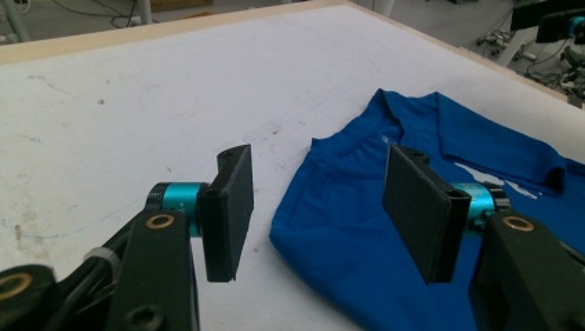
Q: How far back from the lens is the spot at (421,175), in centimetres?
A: 8.5 cm
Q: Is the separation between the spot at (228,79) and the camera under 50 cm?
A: Yep
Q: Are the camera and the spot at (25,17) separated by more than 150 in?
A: Nope
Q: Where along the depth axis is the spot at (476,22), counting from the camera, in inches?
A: 119.4 in
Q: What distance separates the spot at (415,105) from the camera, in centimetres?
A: 33.6 cm
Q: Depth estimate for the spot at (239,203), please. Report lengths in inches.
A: 3.4 in
